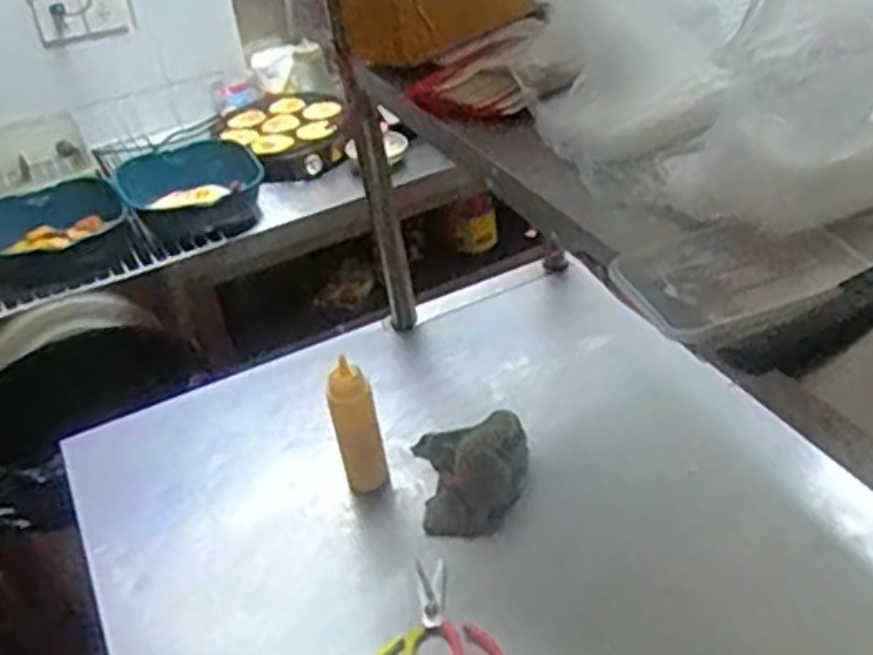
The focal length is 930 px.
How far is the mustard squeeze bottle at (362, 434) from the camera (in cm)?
105.6
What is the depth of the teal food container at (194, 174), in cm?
182.0
